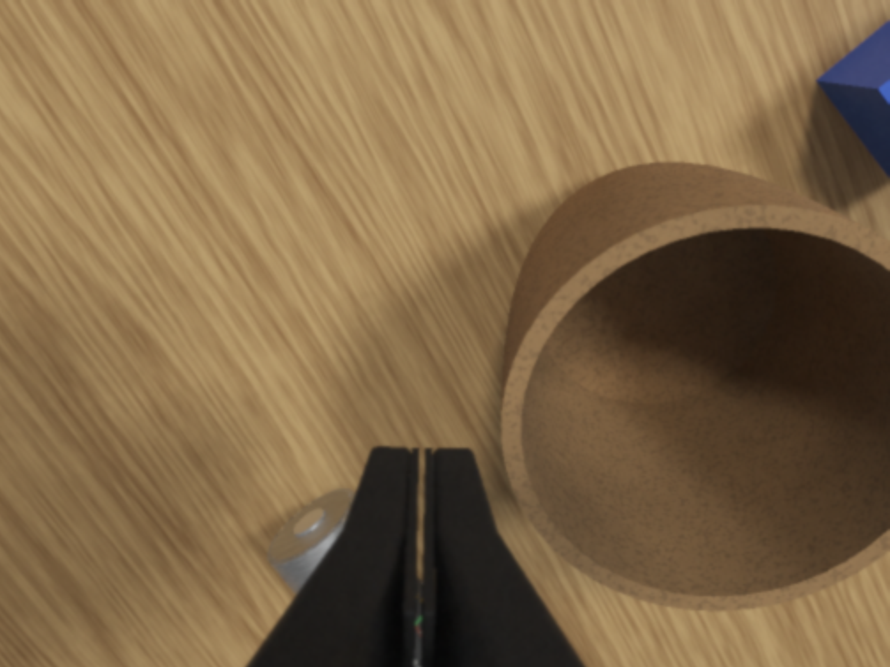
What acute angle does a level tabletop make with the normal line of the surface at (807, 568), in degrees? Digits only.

2

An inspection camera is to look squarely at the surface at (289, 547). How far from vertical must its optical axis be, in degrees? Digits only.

90

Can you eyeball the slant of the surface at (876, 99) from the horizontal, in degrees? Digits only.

89

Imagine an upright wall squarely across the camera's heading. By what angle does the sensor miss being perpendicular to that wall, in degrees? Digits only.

22

